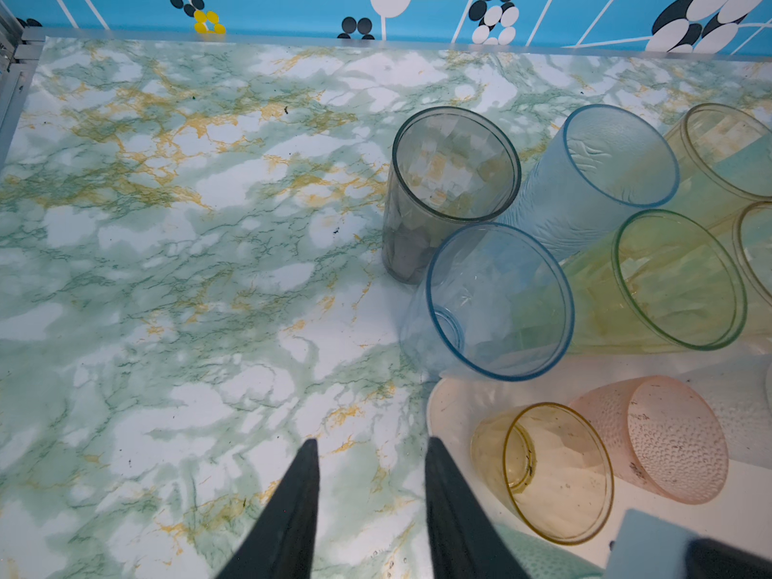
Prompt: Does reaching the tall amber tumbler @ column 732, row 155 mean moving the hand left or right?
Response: Should be right.

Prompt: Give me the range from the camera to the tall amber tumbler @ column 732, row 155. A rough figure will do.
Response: I'd say 10 in.

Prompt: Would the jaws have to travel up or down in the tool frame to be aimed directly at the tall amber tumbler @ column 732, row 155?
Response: The gripper should go up.

